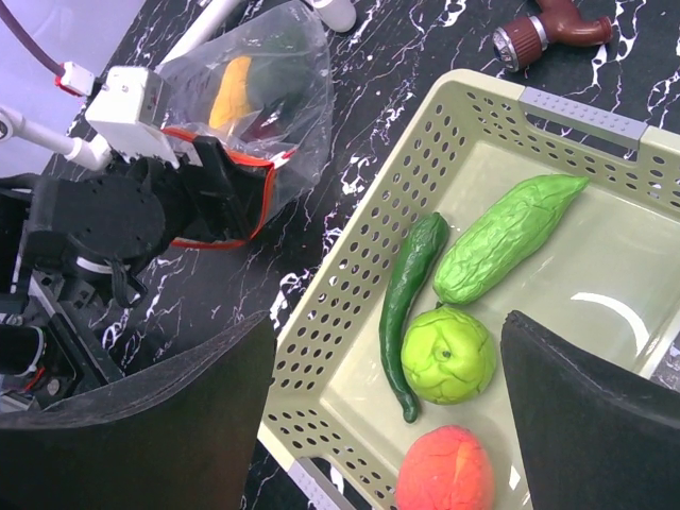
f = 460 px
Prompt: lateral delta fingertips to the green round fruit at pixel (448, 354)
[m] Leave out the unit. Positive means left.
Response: -0.038

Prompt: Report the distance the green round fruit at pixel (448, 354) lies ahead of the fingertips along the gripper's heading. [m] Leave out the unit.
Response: 0.060

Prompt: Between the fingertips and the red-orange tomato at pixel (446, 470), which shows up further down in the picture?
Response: the red-orange tomato at pixel (446, 470)

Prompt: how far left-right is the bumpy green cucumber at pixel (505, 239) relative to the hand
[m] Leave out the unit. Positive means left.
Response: -0.081

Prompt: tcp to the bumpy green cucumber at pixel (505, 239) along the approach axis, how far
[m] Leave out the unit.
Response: 0.133

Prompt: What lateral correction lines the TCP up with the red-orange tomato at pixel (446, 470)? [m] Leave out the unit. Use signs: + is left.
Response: -0.035

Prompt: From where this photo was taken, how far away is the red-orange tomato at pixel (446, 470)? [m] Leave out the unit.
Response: 0.282

